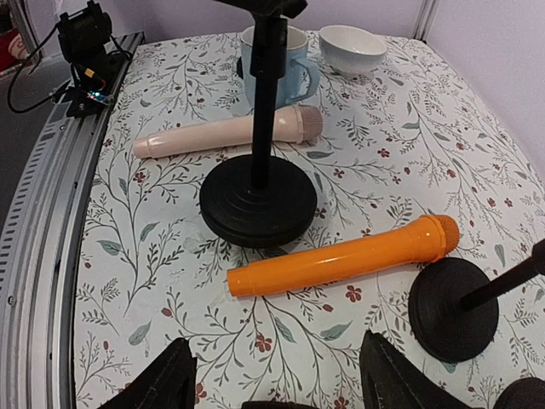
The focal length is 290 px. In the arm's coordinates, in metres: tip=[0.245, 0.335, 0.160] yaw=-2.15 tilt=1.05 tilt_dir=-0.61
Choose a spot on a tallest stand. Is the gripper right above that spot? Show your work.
Tallest stand: pixel (258, 198)
Going straight down, the gripper lands at: (267, 367)
Offset right in the image ~ -0.008 m
Offset up in the image ~ 0.139 m
Image right, in the arm's axes = (cos(yaw), sin(yaw)) = (cos(-2.15), sin(-2.15)) = (-0.547, -0.837)
Image up, in the arm's axes = (-sin(yaw), cos(yaw)) = (0.837, -0.547)
Move = offset right * image right + offset up * image up = -0.008 * (-0.547, -0.837) + 0.139 * (0.837, -0.547) = (0.121, -0.069) m
Goal = tip + move = (0.245, 0.335) + (0.121, -0.069) = (0.366, 0.266) m
Length of the move = sqrt(0.121**2 + (-0.069)**2) = 0.139 m
Lined up (within 0.02 m)? 0.139 >= 0.02, so no
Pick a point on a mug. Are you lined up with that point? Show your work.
Mug: pixel (298, 64)
Going straight down, the gripper lands at: (267, 367)
Offset right in the image ~ 0.033 m
Offset up in the image ~ 0.290 m
Image right, in the arm's axes = (cos(yaw), sin(yaw)) = (cos(-2.15), sin(-2.15)) = (-0.547, -0.837)
Image up, in the arm's axes = (-sin(yaw), cos(yaw)) = (0.837, -0.547)
Move = offset right * image right + offset up * image up = 0.033 * (-0.547, -0.837) + 0.290 * (0.837, -0.547) = (0.225, -0.186) m
Goal = tip + move = (0.245, 0.335) + (0.225, -0.186) = (0.470, 0.149) m
Length of the move = sqrt(0.225**2 + (-0.186)**2) = 0.292 m
Lined up (within 0.02 m)? 0.292 >= 0.02, so no
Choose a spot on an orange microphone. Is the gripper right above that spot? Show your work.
Orange microphone: pixel (430, 238)
Going straight down, the gripper lands at: (267, 367)
Offset right in the image ~ 0.154 m
Offset up in the image ~ 0.101 m
Image right, in the arm's axes = (cos(yaw), sin(yaw)) = (cos(-2.15), sin(-2.15)) = (-0.547, -0.837)
Image up, in the arm's axes = (-sin(yaw), cos(yaw)) = (0.837, -0.547)
Move = offset right * image right + offset up * image up = 0.154 * (-0.547, -0.837) + 0.101 * (0.837, -0.547) = (0.000, -0.184) m
Goal = tip + move = (0.245, 0.335) + (0.000, -0.184) = (0.245, 0.151) m
Length of the move = sqrt(0.000**2 + (-0.184)**2) = 0.184 m
Lined up (within 0.02 m)? 0.184 >= 0.02, so no
